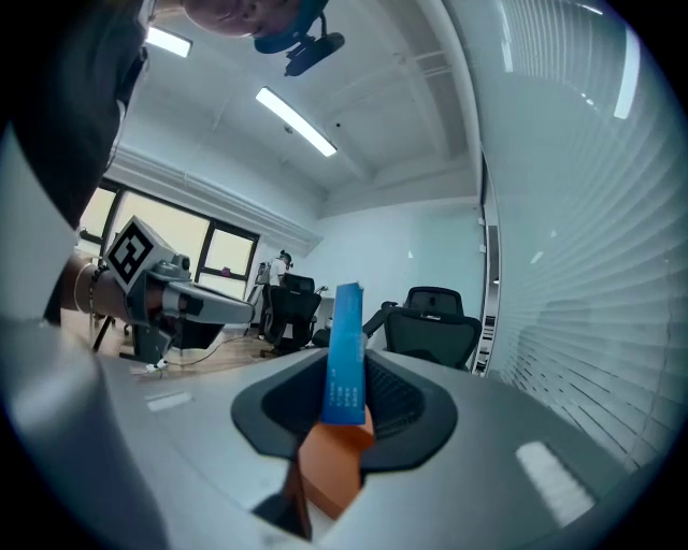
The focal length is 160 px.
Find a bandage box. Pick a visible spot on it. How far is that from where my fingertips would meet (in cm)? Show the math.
Where the fingertips would meet: at (336, 347), depth: about 10.7 cm
Bandage box: at (346, 355), depth: about 9.4 cm
Forward = object depth - fingertip depth = 9.4 - 10.7 = -1.3 cm
Right of the fingertips: about 0.7 cm
Down from the fingertips: about -0.1 cm
Total distance = sqrt(forward^2 + right^2 + down^2) = sqrt((-1.3)^2 + 0.7^2 + (-0.1)^2) = 1.5 cm
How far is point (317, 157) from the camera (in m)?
2.766
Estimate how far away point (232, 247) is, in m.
2.695
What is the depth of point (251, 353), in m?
1.750
